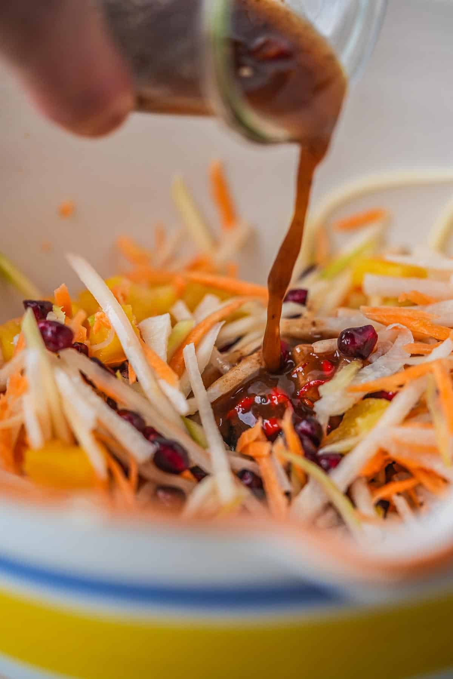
How wide is the shredded carrot near <394, 379>, for grasping purposes (centimeters)? Format: JSON
=> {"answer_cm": 0.3}
Tell me the actual length of the white jicama strip near <124, 336>. I need it in centimeters. Format: JSON
=> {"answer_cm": 4.7}
How wide is the white jicama strip near <124, 336>, for grasping purposes (centimeters)? Format: JSON
=> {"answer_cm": 0.4}
Please tell me the depth of the shredded carrot near <394, 379> as seen from the camera. I need it in centimeters. Format: JSON
=> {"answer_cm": 21.6}
